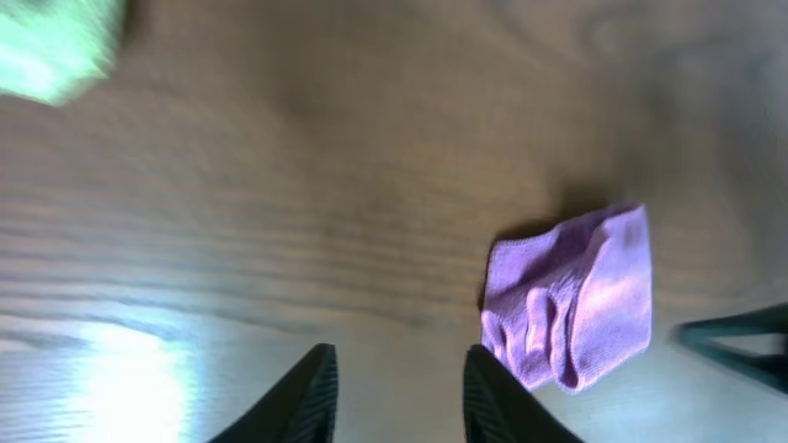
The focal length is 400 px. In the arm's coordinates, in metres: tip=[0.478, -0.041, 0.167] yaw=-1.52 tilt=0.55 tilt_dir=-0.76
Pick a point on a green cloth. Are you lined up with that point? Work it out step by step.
Green cloth: at (58, 32)
Going straight down, the gripper lands at: (284, 251)
Offset right in the picture: about -0.097 m
Offset up in the picture: about 0.105 m
Picture right, in the arm's axes = (cos(yaw), sin(yaw)) = (cos(-1.52), sin(-1.52)) = (0.051, -0.999)
Picture up, in the arm's axes = (-sin(yaw), cos(yaw)) = (0.999, 0.051)
Move = offset right * picture right + offset up * picture up = -0.097 * (0.051, -0.999) + 0.105 * (0.999, 0.051) = (0.100, 0.102) m
Target = tip + move = (0.478, -0.041) + (0.100, 0.102) = (0.578, 0.061) m
Distance to move = sqrt(0.100^2 + 0.102^2) = 0.143 m
Lined up (within 0.02 m)? 0.143 >= 0.02, so no
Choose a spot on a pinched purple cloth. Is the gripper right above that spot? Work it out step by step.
Pinched purple cloth: at (568, 291)
Going straight down, the gripper lands at: (284, 251)
Offset right in the picture: about 0.202 m
Offset up in the picture: about -0.035 m
Picture right, in the arm's axes = (cos(yaw), sin(yaw)) = (cos(-1.52), sin(-1.52)) = (0.051, -0.999)
Picture up, in the arm's axes = (-sin(yaw), cos(yaw)) = (0.999, 0.051)
Move = offset right * picture right + offset up * picture up = 0.202 * (0.051, -0.999) + (-0.035) * (0.999, 0.051) = (-0.025, -0.204) m
Target = tip + move = (0.478, -0.041) + (-0.025, -0.204) = (0.453, -0.245) m
Distance to move = sqrt((-0.025)^2 + (-0.204)^2) = 0.206 m
Lined up (within 0.02 m)? 0.206 >= 0.02, so no
